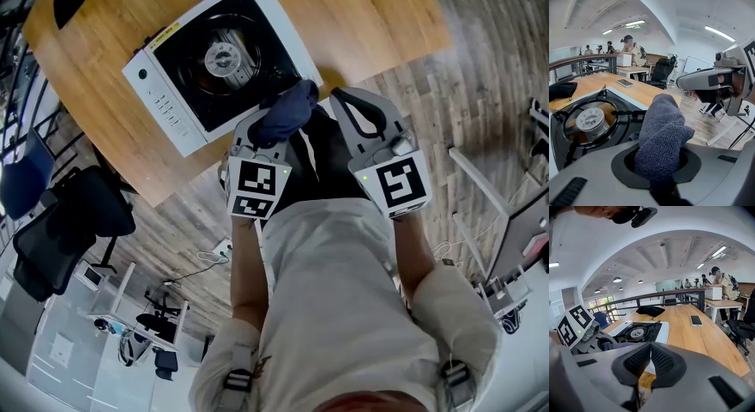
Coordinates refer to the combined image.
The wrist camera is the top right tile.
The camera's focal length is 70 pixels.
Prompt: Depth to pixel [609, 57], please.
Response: About 80 centimetres.

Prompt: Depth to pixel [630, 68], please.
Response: About 126 centimetres.

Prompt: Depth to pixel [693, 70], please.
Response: About 301 centimetres.

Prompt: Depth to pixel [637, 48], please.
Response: About 134 centimetres.

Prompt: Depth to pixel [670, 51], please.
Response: About 318 centimetres.

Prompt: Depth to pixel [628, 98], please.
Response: About 21 centimetres.

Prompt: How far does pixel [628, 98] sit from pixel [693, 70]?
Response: About 399 centimetres.

